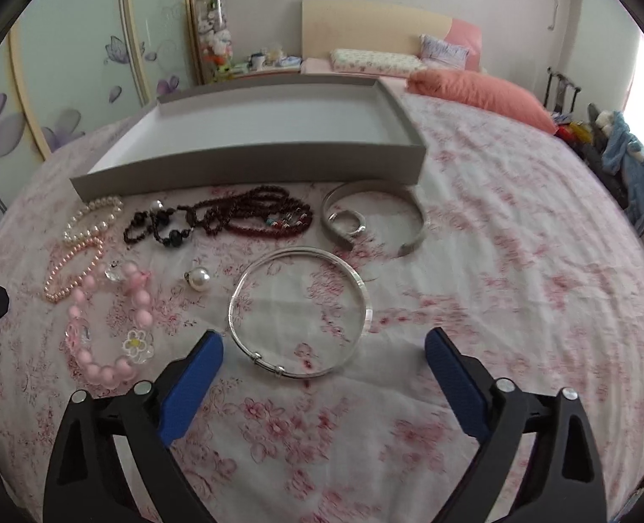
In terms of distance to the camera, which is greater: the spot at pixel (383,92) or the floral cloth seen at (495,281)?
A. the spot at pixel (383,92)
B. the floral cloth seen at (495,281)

A

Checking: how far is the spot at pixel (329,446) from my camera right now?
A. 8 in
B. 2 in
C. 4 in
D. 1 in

C

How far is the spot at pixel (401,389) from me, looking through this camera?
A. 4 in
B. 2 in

A

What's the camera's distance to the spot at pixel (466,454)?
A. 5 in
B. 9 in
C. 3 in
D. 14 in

C

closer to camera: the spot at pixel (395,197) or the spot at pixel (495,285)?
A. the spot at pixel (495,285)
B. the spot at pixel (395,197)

A

